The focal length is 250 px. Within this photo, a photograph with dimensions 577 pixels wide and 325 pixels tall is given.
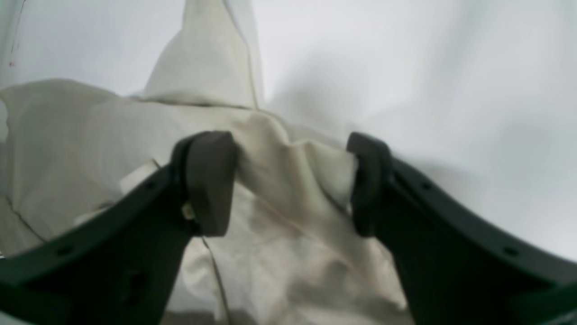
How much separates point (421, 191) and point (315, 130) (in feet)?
0.24

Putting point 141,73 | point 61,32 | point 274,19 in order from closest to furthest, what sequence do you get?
point 274,19, point 141,73, point 61,32

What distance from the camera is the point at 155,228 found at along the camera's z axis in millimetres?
73

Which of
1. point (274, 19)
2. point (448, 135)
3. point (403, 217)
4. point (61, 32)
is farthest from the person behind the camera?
point (61, 32)

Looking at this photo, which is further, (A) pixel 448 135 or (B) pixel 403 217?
(A) pixel 448 135

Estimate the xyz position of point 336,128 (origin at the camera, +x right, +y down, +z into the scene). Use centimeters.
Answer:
(2.5, -1.8, 13.0)

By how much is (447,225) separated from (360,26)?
10.5 centimetres

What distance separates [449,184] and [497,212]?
19 mm

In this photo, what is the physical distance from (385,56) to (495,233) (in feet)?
0.30

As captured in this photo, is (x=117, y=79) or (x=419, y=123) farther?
(x=117, y=79)

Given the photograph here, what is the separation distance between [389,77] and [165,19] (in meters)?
0.19

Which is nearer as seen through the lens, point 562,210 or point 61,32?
point 562,210

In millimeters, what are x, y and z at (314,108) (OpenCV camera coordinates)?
(14, -30, 136)

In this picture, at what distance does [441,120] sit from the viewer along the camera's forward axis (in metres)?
0.11

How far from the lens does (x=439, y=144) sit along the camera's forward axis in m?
0.11

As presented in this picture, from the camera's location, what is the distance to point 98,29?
25.9 centimetres

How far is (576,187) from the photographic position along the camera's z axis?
85 mm

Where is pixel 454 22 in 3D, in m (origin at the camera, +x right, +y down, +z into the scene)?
(0.071, -0.060, 0.105)

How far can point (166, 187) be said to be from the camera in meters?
0.08

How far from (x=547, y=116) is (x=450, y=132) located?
0.102 ft

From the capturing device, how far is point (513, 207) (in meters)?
0.09

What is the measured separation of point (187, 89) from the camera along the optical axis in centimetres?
15.0

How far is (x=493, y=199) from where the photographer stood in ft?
0.32
